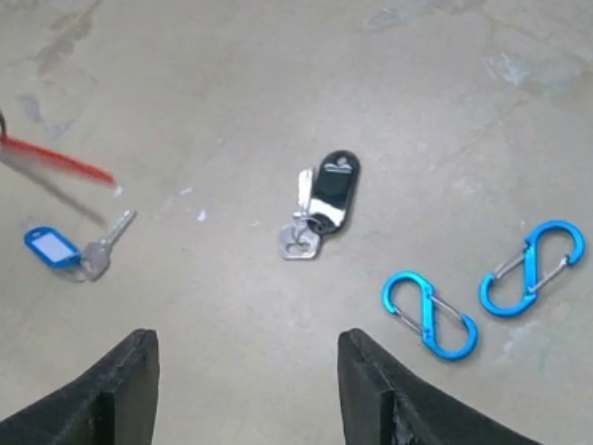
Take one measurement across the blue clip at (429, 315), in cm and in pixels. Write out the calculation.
True size ≈ 5.2 cm
Edge pixels: (388, 279), (471, 352)
Apparent size = √((471 − 388)² + (352 − 279)²) = 111 px
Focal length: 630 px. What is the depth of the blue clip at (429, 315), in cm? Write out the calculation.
Distance from the camera = focal length × true size / apparent size = 630 × 5.2 / 111 = 29.5 cm
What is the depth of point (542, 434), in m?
0.264
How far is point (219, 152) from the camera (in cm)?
38.2
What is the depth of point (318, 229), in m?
0.332
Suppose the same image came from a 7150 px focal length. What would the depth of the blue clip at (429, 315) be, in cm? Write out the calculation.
Distance from the camera = focal length × true size / apparent size = 7150 × 5.2 / 111 = 335.0 cm
